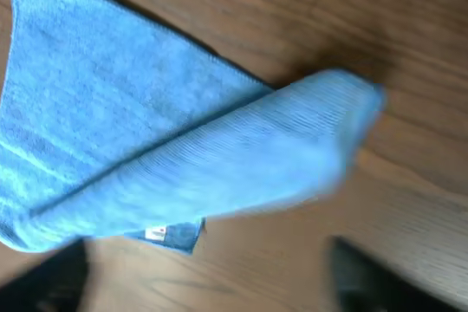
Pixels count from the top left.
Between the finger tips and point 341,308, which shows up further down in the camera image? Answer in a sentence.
In the camera image, point 341,308 appears further down.

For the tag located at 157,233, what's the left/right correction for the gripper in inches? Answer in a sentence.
The left/right gap between the gripper fingers and the tag located at 157,233 measures 1.9 inches left.

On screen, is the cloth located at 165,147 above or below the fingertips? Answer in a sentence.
The cloth located at 165,147 appears above the fingertips in the image.

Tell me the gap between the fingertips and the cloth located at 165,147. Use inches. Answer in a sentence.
Measured at the fingertips, my distance to the cloth located at 165,147 is 5.6 inches.

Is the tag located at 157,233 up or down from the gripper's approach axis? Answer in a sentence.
To aim directly at the tag located at 157,233, the end effector must shift, in its own frame, down.

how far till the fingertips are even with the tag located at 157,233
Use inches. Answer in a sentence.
The gripper's remaining advance to be level with the tag located at 157,233 is 5.9 inches.

